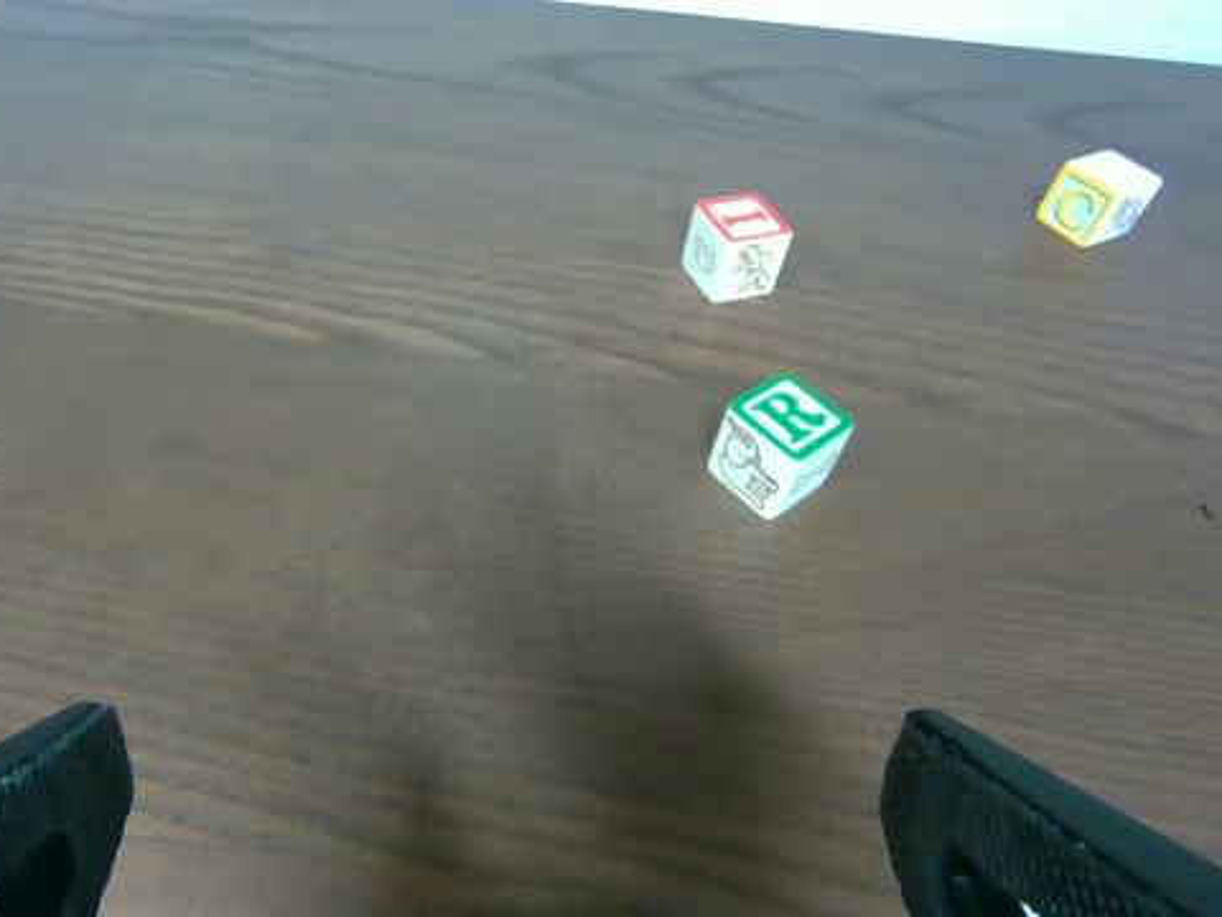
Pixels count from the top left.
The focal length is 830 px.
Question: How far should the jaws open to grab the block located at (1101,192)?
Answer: Roughly 0.040 meters

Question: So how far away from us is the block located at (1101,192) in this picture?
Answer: Roughly 0.368 meters

